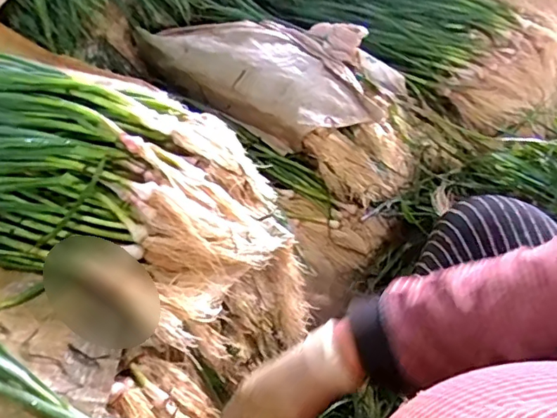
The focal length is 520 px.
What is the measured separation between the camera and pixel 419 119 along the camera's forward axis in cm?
101.1

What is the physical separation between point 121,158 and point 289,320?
0.302 m

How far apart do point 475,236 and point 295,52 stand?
1.814 ft

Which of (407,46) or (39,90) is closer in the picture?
(39,90)

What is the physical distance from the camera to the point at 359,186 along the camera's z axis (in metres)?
0.834

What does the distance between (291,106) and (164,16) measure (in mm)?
401

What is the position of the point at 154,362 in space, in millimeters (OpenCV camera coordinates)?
(-124, 153, 519)

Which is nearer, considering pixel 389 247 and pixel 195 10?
pixel 389 247

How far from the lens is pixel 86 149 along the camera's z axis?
0.561 metres

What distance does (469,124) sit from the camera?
104.4 centimetres

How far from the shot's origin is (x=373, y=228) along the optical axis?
886mm

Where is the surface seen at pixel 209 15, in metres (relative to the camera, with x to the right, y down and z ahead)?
(-0.148, -0.415, 1.113)

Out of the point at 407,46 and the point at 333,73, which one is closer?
the point at 333,73

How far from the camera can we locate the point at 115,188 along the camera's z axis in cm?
56.0

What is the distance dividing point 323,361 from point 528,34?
0.894 meters

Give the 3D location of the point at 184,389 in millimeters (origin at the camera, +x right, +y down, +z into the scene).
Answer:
(-94, 180, 519)

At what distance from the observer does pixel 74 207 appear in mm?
551

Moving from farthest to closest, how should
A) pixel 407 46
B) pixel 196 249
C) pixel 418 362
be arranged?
pixel 407 46 → pixel 196 249 → pixel 418 362

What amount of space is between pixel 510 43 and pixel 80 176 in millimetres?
864

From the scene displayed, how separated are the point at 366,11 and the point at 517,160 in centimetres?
47.2

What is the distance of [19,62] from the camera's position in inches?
23.84

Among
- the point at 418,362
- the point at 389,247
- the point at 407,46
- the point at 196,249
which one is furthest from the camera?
the point at 407,46

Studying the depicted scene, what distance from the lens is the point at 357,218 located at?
870 millimetres
